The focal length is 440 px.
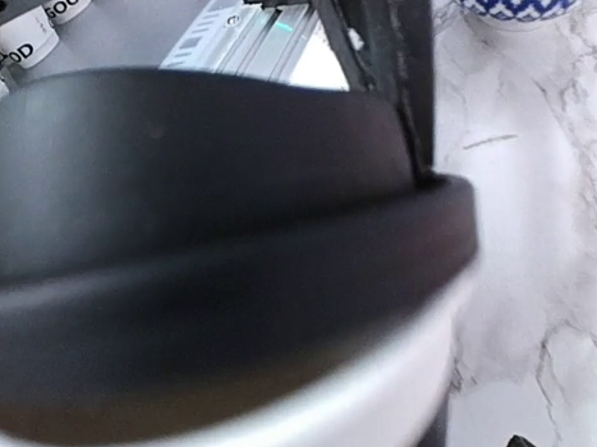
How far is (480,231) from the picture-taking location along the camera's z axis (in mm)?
174

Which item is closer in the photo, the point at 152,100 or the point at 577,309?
the point at 152,100

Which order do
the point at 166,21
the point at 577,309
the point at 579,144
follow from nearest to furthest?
the point at 577,309, the point at 579,144, the point at 166,21

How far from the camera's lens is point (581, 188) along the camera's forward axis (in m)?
0.170

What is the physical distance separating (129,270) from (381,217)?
0.93 inches

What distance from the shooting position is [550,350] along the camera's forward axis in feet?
0.457

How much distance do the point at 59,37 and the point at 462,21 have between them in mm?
477

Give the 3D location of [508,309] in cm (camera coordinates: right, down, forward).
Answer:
(8.0, 3.2, 15.3)

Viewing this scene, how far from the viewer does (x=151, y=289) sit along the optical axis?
0.030 meters

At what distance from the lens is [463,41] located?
0.804 ft

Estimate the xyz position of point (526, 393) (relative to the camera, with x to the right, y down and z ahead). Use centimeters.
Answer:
(8.1, 6.0, 13.4)

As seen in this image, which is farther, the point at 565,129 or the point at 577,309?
the point at 565,129

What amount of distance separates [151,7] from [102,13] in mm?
98

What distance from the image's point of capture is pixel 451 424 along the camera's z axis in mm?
137

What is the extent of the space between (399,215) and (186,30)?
1.215 ft

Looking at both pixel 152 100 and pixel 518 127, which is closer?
pixel 152 100

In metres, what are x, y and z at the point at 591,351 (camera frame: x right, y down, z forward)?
(0.109, 0.046, 0.133)

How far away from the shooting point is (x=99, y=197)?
3.4 cm

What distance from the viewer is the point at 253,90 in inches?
1.50

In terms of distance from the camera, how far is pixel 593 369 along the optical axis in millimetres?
130

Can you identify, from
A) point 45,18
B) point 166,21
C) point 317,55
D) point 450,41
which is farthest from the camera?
point 45,18

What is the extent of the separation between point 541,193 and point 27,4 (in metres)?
0.202

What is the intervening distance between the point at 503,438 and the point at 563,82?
188 millimetres
